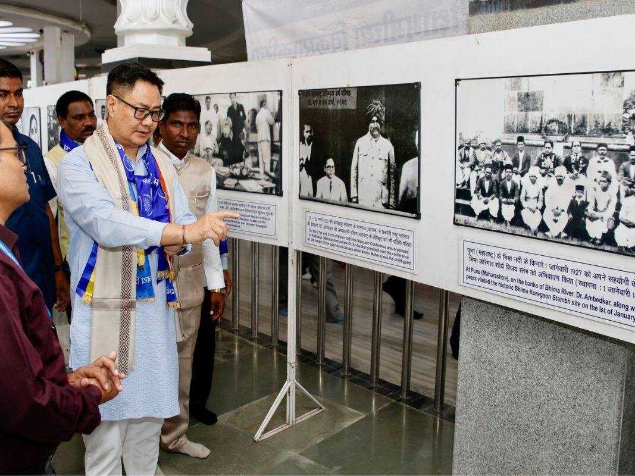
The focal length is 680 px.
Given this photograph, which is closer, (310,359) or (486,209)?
(486,209)

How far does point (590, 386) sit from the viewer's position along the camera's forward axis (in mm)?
2357

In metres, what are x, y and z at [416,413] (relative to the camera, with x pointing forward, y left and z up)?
(4.03, -0.59, -1.04)

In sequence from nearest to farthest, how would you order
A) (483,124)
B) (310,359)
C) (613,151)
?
1. (613,151)
2. (483,124)
3. (310,359)

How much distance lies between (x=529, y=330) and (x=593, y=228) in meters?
0.58

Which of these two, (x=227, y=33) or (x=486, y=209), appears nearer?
(x=486, y=209)

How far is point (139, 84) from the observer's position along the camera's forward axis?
2615 mm

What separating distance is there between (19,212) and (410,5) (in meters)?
2.11

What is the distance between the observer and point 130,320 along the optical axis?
2612mm

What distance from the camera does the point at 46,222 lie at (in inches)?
139

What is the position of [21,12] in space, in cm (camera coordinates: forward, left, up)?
(1434, 631, 480)

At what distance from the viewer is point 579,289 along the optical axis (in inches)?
85.2

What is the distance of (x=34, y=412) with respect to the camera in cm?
154

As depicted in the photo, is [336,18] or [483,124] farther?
[336,18]

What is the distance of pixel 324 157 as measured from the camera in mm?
3228

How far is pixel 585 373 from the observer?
2368 mm

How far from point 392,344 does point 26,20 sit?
44.5ft

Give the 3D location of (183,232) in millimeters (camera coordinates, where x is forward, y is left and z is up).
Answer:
(2385, 475, 18)

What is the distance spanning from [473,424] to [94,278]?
163 centimetres

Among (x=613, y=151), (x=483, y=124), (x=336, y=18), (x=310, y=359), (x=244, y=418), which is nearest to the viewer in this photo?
(x=613, y=151)

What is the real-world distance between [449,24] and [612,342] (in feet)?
4.57

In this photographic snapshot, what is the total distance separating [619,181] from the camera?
202 cm

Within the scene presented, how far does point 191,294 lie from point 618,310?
6.57 feet
